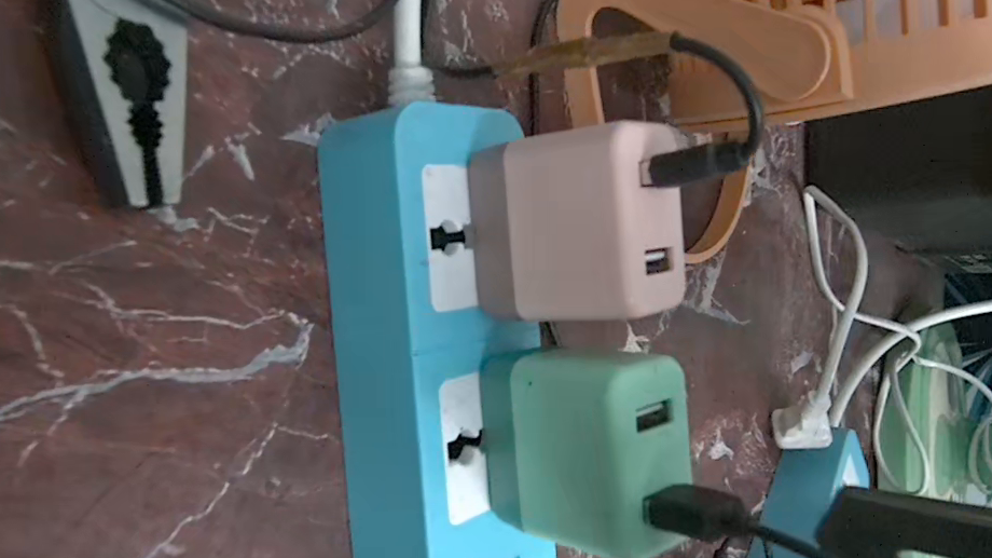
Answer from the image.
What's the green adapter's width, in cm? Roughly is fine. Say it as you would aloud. Five centimetres.
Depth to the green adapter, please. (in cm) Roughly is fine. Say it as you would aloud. Sixteen centimetres.
